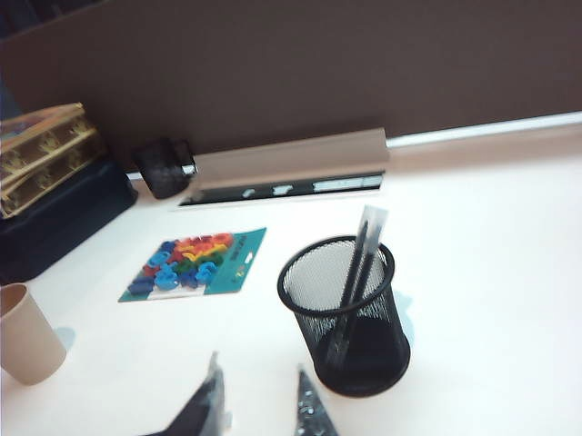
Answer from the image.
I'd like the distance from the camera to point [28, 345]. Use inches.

~17 inches

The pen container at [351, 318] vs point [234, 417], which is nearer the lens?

The pen container at [351, 318]

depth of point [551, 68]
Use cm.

~55 centimeters

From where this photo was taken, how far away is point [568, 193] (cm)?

~47 centimeters

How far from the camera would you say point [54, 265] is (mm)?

~688 millimeters

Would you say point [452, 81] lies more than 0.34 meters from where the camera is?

Yes

